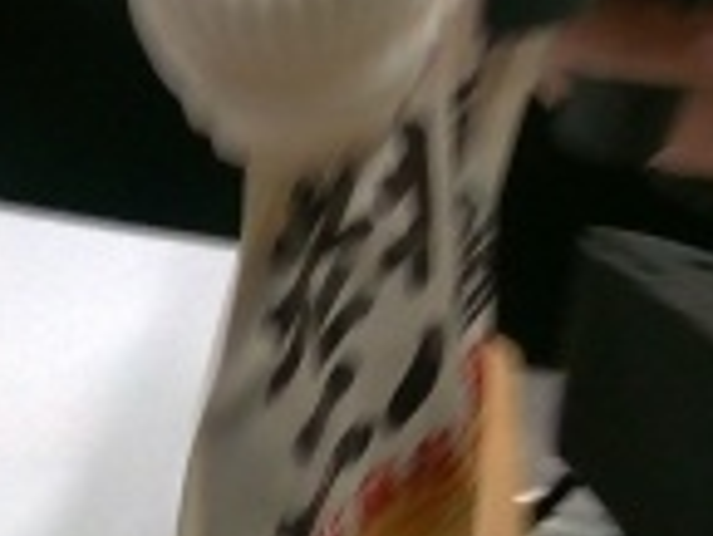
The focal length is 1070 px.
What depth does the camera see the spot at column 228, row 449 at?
Approximately 9.0 centimetres

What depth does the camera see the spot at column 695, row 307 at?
Approximately 9.4 centimetres

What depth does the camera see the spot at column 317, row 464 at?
Approximately 10.2 centimetres

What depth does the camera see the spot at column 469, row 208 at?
Approximately 11.6 centimetres

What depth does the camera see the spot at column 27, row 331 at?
Approximately 46.5 centimetres

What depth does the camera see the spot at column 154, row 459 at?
Approximately 40.6 centimetres

